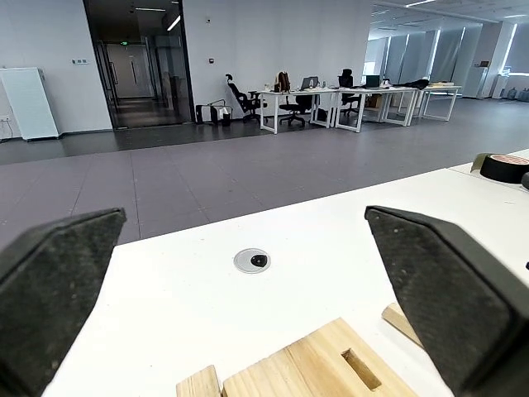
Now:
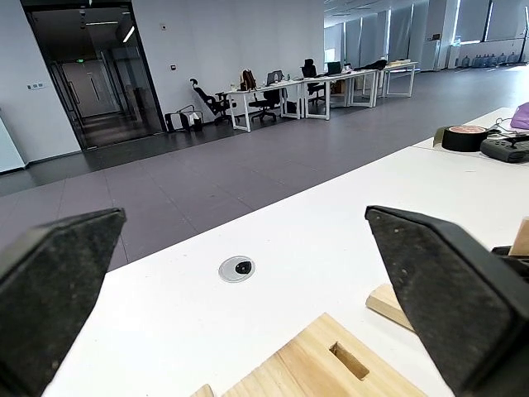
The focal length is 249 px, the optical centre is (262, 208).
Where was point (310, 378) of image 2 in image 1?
[318, 379]
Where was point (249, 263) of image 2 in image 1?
[265, 257]
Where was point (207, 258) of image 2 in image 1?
[224, 245]
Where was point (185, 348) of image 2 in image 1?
[193, 328]
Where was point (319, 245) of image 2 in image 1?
[338, 250]
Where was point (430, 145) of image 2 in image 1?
[467, 170]
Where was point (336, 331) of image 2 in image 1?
[350, 337]
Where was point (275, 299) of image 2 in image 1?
[288, 296]
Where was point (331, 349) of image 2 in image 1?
[343, 354]
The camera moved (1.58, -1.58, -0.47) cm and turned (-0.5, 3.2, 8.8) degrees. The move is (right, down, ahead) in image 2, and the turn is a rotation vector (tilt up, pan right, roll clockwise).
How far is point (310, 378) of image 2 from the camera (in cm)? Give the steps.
In image 1: (318, 379)
Lens distortion: small
Without the rotation = (318, 379) rotated by (0.5, -3.2, -8.8) degrees = (328, 364)
Parallax in x = 328 - 310 = 18 px
Pixels from centre = 328 - 262 = 66 px
Depth = (focal length * move right - pixels from centre * move ahead) / parallax = (249 * 1.58 - 66 * (-0.47)) / 18 = (393.42 - (-31.02)) / 18 = 424.44 / 18 = 23.6 cm
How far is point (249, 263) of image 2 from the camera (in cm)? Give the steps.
In image 1: (265, 257)
Lens distortion: small
Without the rotation = (265, 257) rotated by (0.5, -3.2, -8.8) degrees = (258, 255)
Parallax in x = 258 - 249 = 9 px, too small to triangulate
Depth by eye ≈ 43.5 cm
